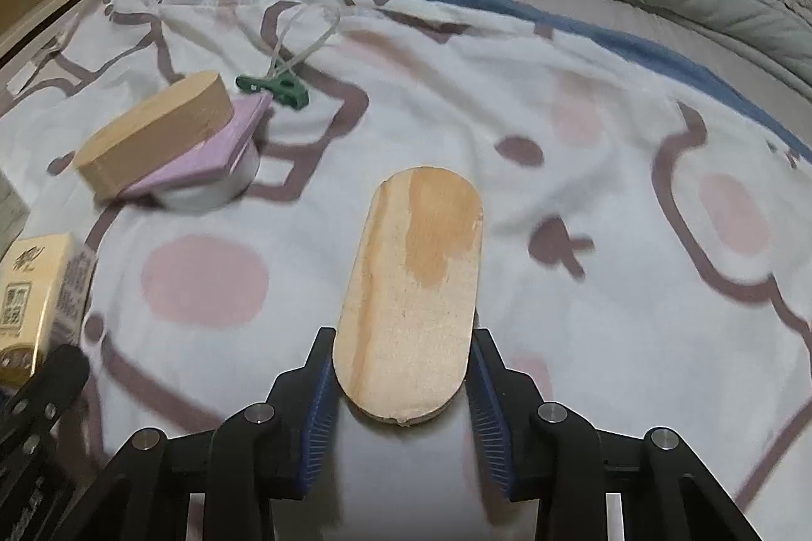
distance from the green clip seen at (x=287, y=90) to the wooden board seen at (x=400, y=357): 15.9 centimeters
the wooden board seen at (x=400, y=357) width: 3.8 centimeters
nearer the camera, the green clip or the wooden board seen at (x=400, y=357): The wooden board
